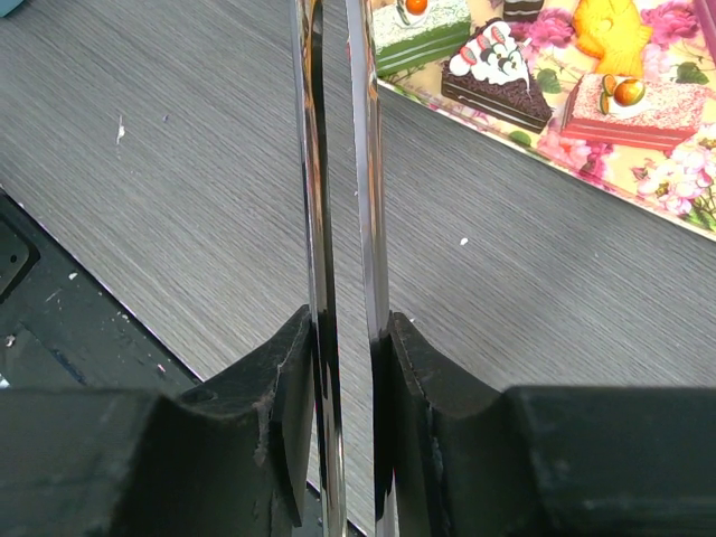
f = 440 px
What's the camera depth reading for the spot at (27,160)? 35.4 cm
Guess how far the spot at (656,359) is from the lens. 26.0 cm
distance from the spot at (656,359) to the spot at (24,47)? 52.9 cm
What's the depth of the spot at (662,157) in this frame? 26.6 cm
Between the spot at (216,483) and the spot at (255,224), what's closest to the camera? the spot at (216,483)
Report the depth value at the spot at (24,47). 36.5 cm
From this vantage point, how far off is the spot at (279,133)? 31.7 cm
